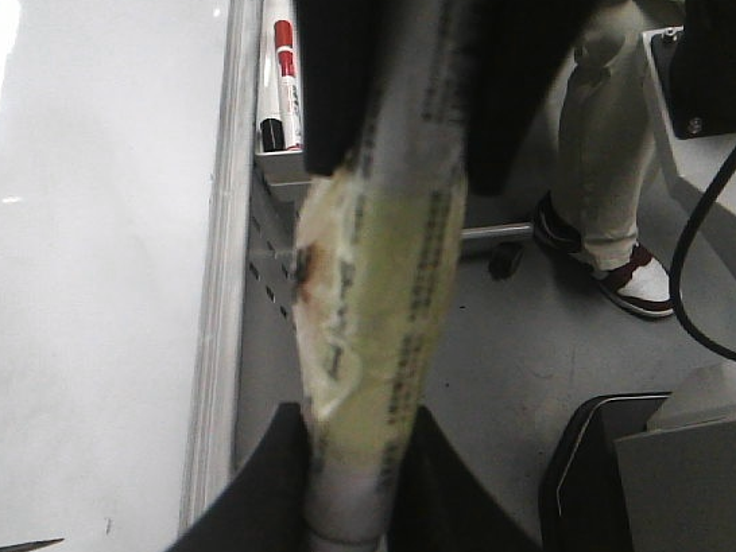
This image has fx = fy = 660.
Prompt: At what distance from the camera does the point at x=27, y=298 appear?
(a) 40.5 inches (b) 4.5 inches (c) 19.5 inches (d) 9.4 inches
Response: d

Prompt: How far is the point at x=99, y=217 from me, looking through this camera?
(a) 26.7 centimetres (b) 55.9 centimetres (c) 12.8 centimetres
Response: a

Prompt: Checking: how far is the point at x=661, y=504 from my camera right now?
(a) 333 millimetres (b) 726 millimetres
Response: b

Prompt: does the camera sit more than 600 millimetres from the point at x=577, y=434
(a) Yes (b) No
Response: a

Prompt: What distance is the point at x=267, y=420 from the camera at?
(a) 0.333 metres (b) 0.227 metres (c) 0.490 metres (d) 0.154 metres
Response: c

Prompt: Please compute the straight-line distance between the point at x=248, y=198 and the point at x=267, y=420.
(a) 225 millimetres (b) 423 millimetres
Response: a

